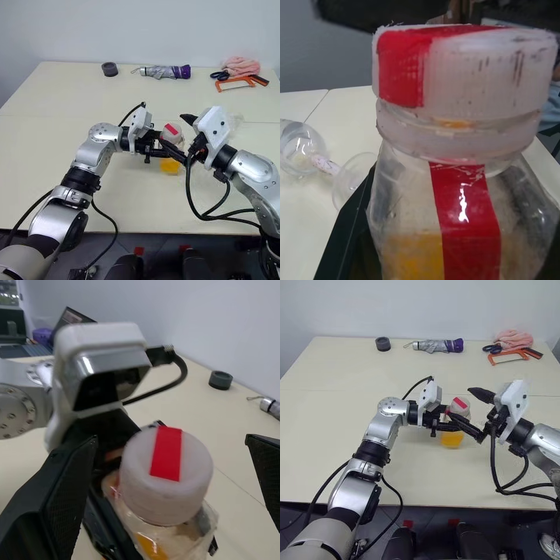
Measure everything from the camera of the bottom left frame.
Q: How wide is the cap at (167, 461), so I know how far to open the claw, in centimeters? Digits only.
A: 3.8
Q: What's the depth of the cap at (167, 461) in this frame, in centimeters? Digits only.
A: 9.6
